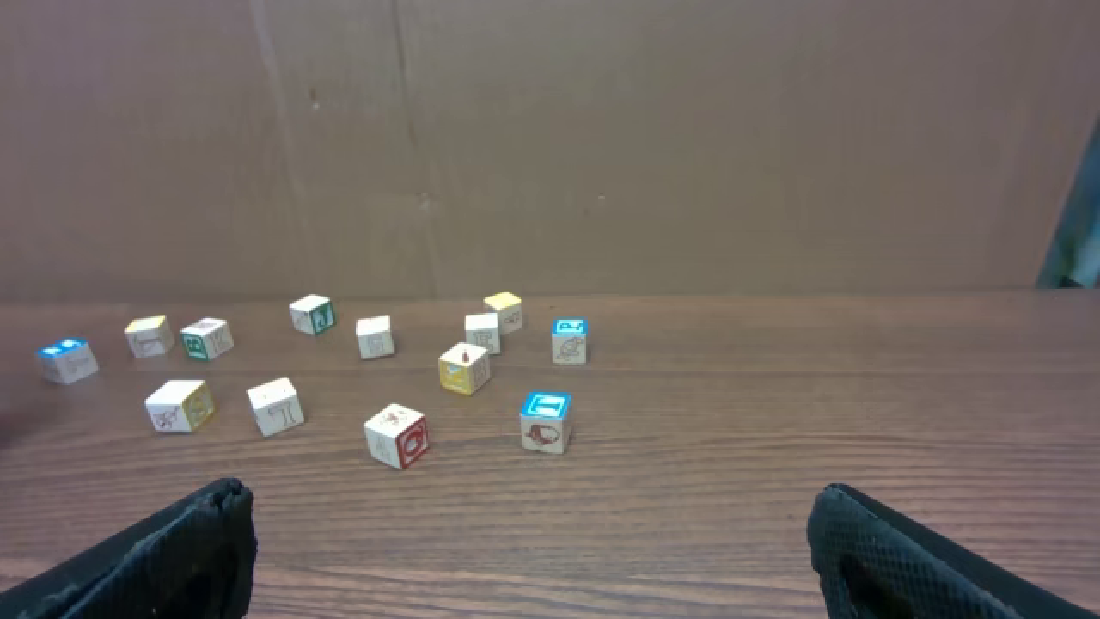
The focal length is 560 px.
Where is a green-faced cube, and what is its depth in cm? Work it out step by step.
Location: (311, 310)
Edges: (293, 324), (333, 304)
Span in the image = sqrt((333 - 293)^2 + (324 - 304)^2) = 45 px
True span ≈ 4.6 cm
Depth = focal length * true span / span in the image = 560 * 4.6 / 45 = 57.2 cm
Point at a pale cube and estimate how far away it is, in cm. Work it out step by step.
Location: (272, 398)
Edges: (268, 382), (283, 428)
Span in the image = sqrt((283 - 268)^2 + (428 - 382)^2) = 48 px
True span ≈ 3.7 cm
Depth = focal length * true span / span in the image = 560 * 3.7 / 48 = 43.2 cm
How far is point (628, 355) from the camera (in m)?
0.51
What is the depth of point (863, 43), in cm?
51.1
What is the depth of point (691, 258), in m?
0.61
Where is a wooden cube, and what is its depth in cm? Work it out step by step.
Location: (396, 430)
Edges: (372, 455), (422, 416)
Span in the image = sqrt((422 - 372)^2 + (455 - 416)^2) = 63 px
True span ≈ 4.6 cm
Depth = focal length * true span / span in the image = 560 * 4.6 / 63 = 40.9 cm
